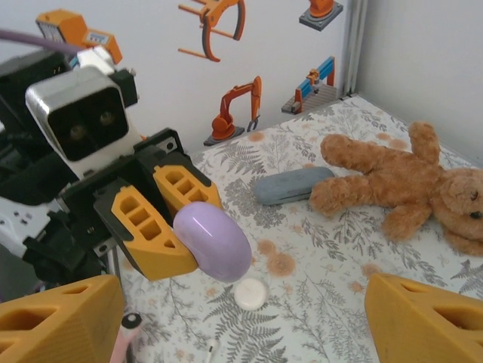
Input: Does nudging the pink earbud seen at (127, 333) on its left side, as the camera sees it, move it farther or closer, relative to the white round disc?
Output: closer
Input: A curtain drawn across the picture starting from the right side would cover which first, the pink earbud seen at (127, 333) or the white round disc?
Output: the white round disc
